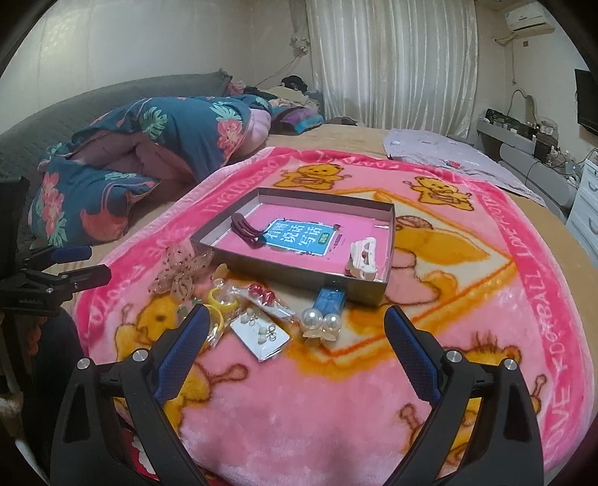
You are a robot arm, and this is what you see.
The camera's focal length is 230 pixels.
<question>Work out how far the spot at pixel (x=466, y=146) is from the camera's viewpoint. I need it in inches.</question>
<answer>It's roughly 46.8 inches from the lens.</answer>
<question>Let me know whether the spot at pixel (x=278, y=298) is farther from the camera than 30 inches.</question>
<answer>No</answer>
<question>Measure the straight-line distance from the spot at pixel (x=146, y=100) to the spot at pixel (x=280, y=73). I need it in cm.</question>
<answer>Roughly 252.8 centimeters.</answer>
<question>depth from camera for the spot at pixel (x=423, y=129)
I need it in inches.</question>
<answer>Maybe 86.3 inches.</answer>
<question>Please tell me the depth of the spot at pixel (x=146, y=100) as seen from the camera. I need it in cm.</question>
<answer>It's 45.5 centimeters away.</answer>
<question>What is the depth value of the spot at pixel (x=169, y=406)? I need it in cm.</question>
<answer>Its depth is about 17.2 centimeters.</answer>
